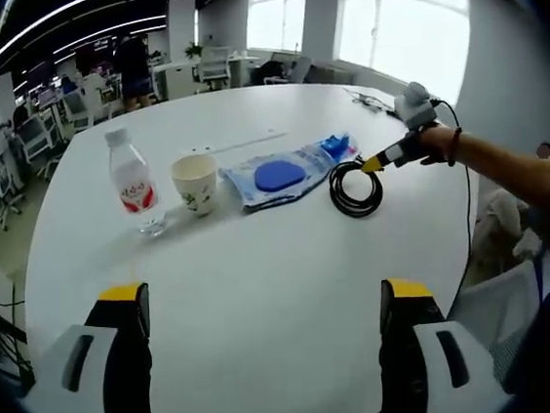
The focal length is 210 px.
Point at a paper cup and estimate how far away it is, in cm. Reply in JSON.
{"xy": [193, 185], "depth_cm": 27.9}
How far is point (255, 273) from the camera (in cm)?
25.8
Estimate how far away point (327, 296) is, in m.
0.23
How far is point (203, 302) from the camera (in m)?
0.22
